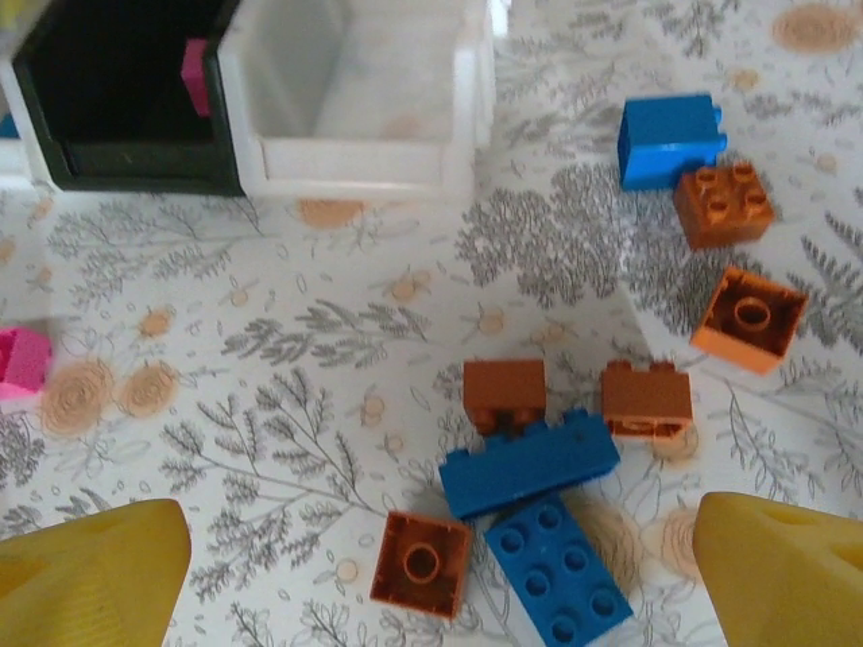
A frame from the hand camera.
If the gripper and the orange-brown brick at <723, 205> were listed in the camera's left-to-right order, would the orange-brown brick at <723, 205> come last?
Yes
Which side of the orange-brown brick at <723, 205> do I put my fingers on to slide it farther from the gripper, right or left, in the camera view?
Left
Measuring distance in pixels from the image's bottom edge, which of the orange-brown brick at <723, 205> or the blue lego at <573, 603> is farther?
The orange-brown brick
